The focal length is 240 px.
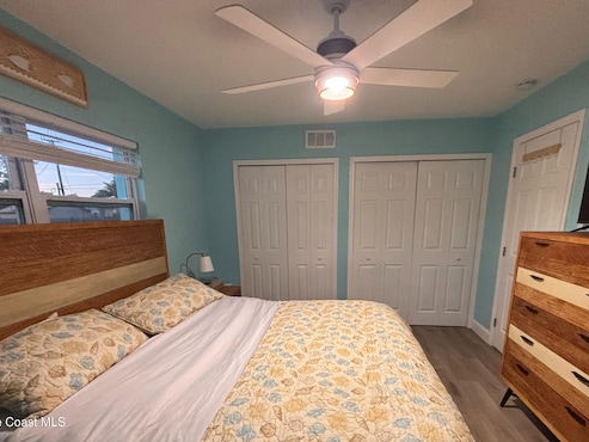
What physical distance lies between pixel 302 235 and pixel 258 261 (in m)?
0.65

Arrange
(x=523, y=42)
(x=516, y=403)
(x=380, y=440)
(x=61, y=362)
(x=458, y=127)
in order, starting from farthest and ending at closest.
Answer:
(x=458, y=127) > (x=516, y=403) > (x=523, y=42) > (x=61, y=362) > (x=380, y=440)

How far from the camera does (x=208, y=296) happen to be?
6.05 feet

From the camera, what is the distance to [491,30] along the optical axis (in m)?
1.16

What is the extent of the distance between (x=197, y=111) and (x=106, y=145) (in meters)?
0.86

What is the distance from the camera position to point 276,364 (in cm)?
111

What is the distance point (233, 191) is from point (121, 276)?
4.87 ft

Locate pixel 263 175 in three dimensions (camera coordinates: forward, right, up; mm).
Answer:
(2831, -344, 545)

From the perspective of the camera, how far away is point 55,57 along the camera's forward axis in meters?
1.38

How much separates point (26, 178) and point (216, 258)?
74.5 inches

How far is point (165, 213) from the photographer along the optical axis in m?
2.26

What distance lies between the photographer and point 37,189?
139 cm

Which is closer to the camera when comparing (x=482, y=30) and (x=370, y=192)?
(x=482, y=30)

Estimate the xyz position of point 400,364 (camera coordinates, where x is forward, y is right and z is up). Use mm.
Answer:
(1062, 503, -670)

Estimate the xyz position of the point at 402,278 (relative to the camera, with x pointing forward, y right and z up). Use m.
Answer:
(2.70, 1.29, -0.69)

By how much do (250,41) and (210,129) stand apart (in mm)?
1684

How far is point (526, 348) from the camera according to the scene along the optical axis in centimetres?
134

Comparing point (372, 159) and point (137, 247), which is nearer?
point (137, 247)

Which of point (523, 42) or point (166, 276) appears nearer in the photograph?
point (523, 42)

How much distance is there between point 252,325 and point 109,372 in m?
0.70

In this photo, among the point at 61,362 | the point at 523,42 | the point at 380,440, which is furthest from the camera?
the point at 523,42

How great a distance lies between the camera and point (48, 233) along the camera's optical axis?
4.32 feet

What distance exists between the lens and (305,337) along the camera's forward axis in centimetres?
133
